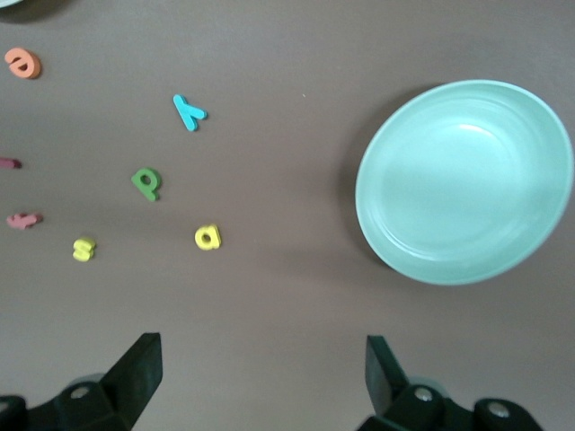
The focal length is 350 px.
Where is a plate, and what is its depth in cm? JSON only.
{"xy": [467, 180], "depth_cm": 34.3}
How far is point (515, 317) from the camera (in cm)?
39.8
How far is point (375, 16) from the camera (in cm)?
30.4
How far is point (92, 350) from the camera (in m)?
0.445
